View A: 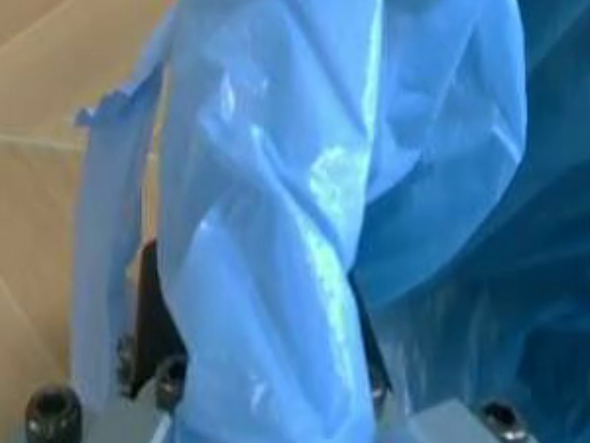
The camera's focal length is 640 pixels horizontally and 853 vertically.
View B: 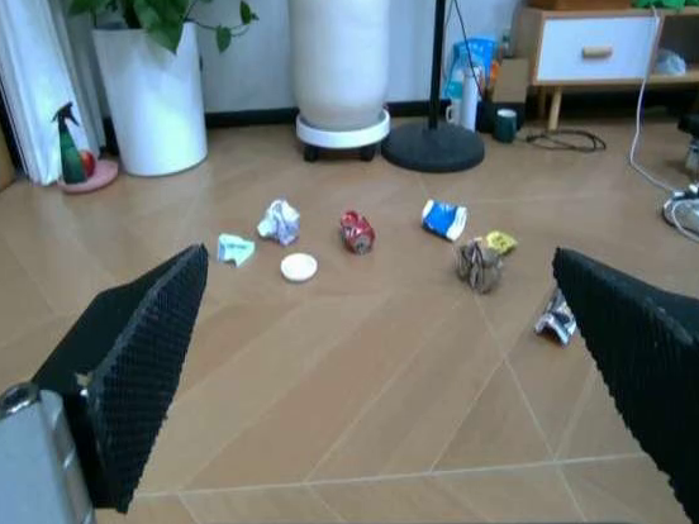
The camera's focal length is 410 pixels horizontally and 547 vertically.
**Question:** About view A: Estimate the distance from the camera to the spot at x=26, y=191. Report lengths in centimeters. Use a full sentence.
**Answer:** The distance from the camera to the spot at x=26, y=191 is 48.7cm.

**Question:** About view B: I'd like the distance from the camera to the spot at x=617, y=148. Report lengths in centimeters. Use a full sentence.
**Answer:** The camera sees the spot at x=617, y=148 at a depth of 166.4cm.

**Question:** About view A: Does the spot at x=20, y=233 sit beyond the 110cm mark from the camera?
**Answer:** no

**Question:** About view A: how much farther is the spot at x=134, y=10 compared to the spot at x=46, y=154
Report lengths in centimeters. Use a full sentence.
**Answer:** From the camera, the spot at x=134, y=10 is more distant than the spot at x=46, y=154 by 8.4cm.

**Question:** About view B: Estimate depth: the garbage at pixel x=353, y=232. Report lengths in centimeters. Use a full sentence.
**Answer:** The garbage at pixel x=353, y=232 sits 111.1cm from the camera.

